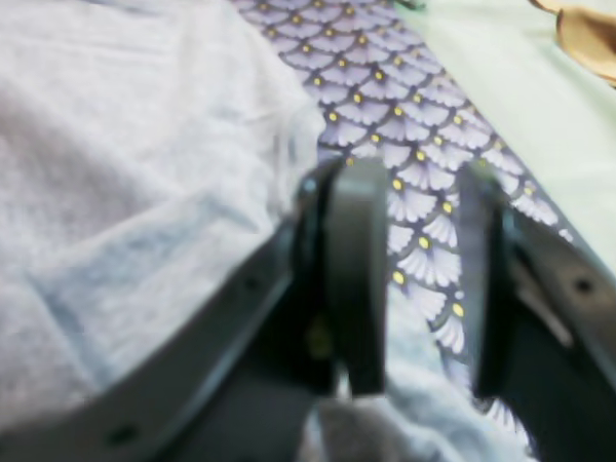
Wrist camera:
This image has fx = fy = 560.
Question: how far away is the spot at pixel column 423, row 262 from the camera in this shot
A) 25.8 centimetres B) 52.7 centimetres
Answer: A

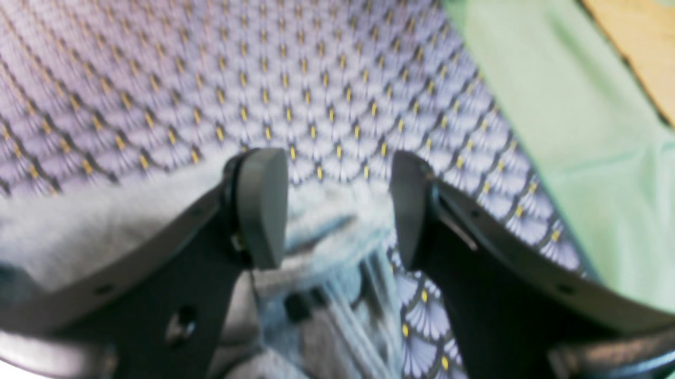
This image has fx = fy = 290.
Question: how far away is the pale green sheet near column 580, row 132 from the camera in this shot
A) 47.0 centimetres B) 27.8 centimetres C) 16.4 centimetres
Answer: B

